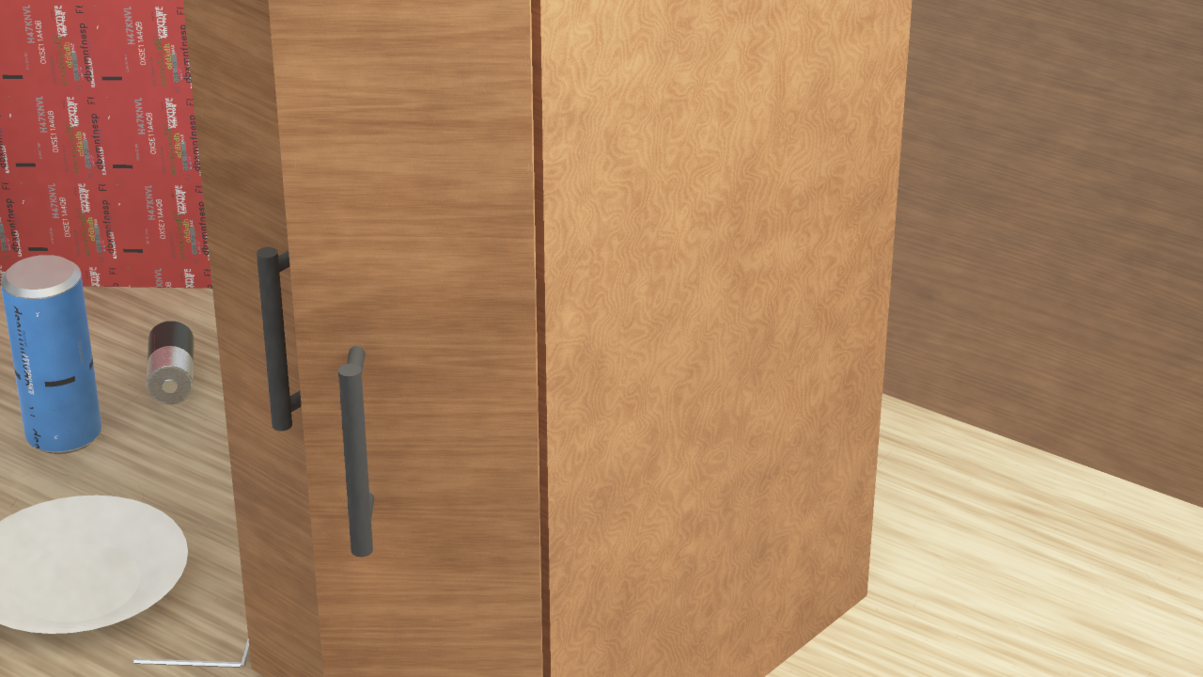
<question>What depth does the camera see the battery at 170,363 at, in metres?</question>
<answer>about 1.71 meters</answer>
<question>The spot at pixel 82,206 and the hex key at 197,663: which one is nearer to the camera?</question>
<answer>the hex key at 197,663</answer>
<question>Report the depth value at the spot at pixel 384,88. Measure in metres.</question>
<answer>about 1.09 meters</answer>
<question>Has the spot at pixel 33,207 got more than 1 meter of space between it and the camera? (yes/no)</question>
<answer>yes</answer>
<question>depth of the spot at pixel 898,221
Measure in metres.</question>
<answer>about 3.66 meters</answer>
